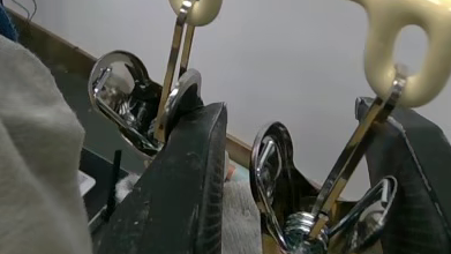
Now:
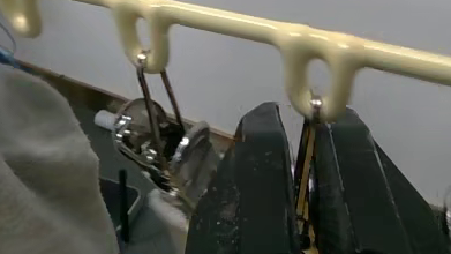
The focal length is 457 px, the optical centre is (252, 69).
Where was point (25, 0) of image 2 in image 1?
moved
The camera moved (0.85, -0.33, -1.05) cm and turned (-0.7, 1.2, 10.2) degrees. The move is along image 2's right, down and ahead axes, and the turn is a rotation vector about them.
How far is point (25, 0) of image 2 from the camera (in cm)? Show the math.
In image 1: it moved, so can't triangulate
Depth by eye ≈ 11.6 cm
